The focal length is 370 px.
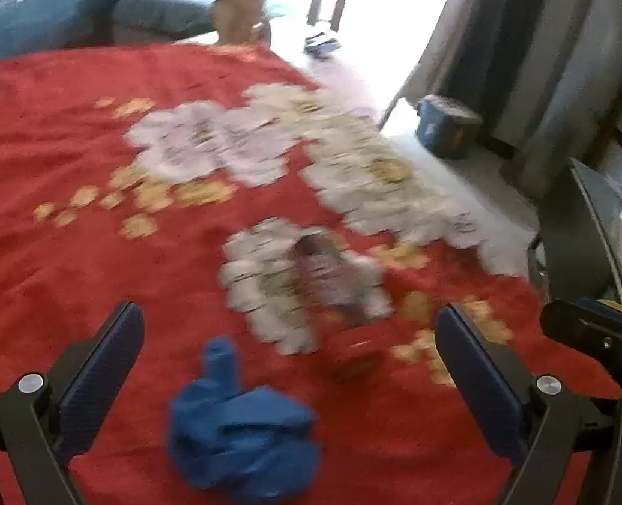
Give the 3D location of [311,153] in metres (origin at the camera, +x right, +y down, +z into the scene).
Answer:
(0.001, -0.095, 0.348)

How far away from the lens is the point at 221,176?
11.59 inches

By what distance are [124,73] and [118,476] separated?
0.464 m

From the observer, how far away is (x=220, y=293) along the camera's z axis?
0.217m

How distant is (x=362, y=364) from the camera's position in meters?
0.193

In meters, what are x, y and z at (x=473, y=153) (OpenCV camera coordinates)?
(0.926, -0.533, 1.889)

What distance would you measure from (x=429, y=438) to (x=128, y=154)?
0.310 metres

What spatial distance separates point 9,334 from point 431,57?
2.104m

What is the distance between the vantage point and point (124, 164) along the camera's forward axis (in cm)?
27.2

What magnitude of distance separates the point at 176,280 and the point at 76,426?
156 millimetres

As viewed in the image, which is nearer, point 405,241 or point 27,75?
point 405,241

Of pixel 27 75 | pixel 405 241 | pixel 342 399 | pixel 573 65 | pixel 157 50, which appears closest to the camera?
pixel 342 399

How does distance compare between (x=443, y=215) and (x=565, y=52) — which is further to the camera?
(x=565, y=52)

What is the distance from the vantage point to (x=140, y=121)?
325 mm

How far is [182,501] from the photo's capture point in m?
0.128

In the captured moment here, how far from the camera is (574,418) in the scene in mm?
56

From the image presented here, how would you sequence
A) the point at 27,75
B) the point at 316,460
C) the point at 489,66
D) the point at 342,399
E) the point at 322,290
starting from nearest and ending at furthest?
1. the point at 316,460
2. the point at 342,399
3. the point at 322,290
4. the point at 27,75
5. the point at 489,66

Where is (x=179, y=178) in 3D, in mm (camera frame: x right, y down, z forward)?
(-105, -58, 279)

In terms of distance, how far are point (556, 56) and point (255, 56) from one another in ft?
6.006

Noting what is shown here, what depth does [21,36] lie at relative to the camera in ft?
3.475

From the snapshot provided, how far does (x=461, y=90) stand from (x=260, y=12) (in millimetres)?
1362

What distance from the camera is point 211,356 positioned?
176 mm

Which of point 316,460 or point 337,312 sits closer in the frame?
point 316,460
